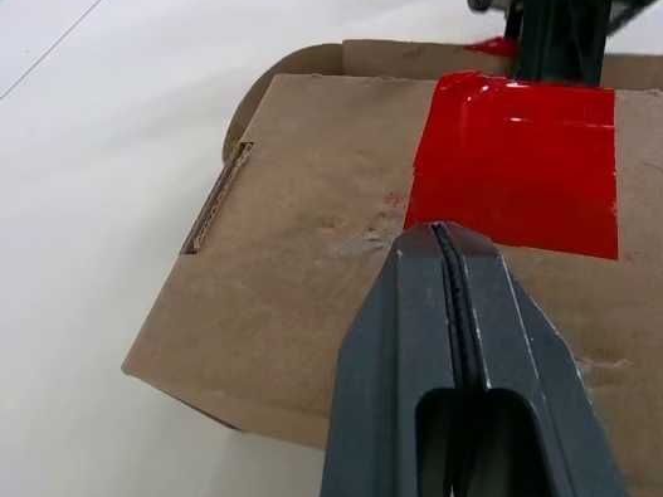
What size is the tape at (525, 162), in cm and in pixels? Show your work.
Physical size ≈ 4.7 cm
Opposite edges: (418, 148), (615, 175)
Apparent size = √((615 − 418)² + (175 − 148)²) = 199 px
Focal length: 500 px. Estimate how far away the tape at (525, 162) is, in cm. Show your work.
Depth = focal length × physical size ÷ apparent size = 500 × 4.7 ÷ 199 = 11.8 cm
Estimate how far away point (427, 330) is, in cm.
6.2
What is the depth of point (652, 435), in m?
0.082
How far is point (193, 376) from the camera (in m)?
0.098
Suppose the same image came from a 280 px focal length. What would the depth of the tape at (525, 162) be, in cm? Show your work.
Depth = focal length × physical size ÷ apparent size = 280 × 4.7 ÷ 199 = 6.6 cm
